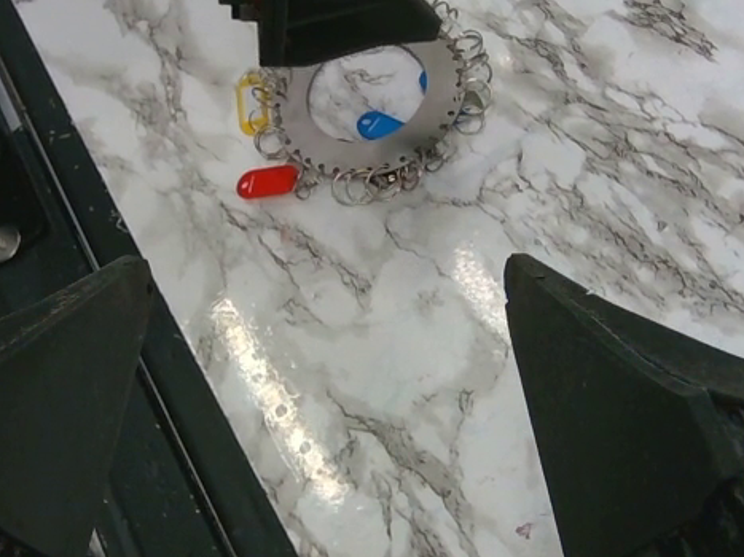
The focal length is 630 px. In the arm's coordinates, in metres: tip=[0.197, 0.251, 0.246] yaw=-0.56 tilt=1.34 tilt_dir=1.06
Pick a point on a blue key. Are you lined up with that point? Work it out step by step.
Blue key: at (378, 124)
Spot straight below the gripper: (434, 399)
Error right in the picture ≈ -0.024 m
Error up in the picture ≈ 0.179 m
Picture right, in the arm's axes = (cos(yaw), sin(yaw)) = (cos(-0.56), sin(-0.56)) = (0.847, -0.531)
Picture up, in the arm's axes = (-sin(yaw), cos(yaw)) = (0.531, 0.847)
Move = error right × picture right + error up × picture up = -0.024 × (0.847, -0.531) + 0.179 × (0.531, 0.847) = (0.075, 0.164) m
Target = tip + move = (0.197, 0.251) + (0.075, 0.164) = (0.272, 0.415) m
Distance to move = √(0.075² + 0.164²) = 0.180 m
Lined up (within 0.02 m)? 0.180 ≥ 0.02, so no
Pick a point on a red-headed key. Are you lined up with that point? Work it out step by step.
Red-headed key: at (260, 183)
Spot straight below the gripper: (434, 399)
Error right in the picture ≈ -0.107 m
Error up in the picture ≈ 0.145 m
Picture right, in the arm's axes = (cos(yaw), sin(yaw)) = (cos(-0.56), sin(-0.56)) = (0.847, -0.531)
Picture up, in the arm's axes = (-sin(yaw), cos(yaw)) = (0.531, 0.847)
Move = error right × picture right + error up × picture up = -0.107 × (0.847, -0.531) + 0.145 × (0.531, 0.847) = (-0.014, 0.180) m
Target = tip + move = (0.197, 0.251) + (-0.014, 0.180) = (0.183, 0.431) m
Distance to move = √((-0.014)² + 0.180²) = 0.181 m
Lined up (within 0.02 m)? 0.181 ≥ 0.02, so no
